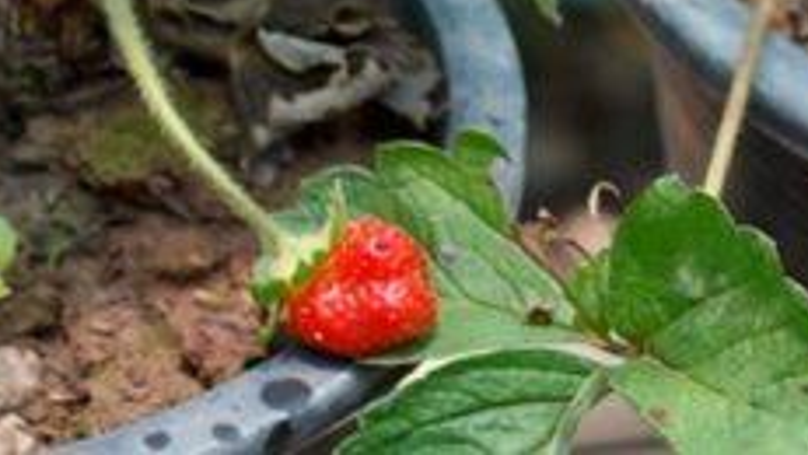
Operator: Can you estimate how wide the red strawberry actually is?
A. 2 millimetres
B. 24 millimetres
C. 5 millimetres
D. 11 millimetres
Robot: B
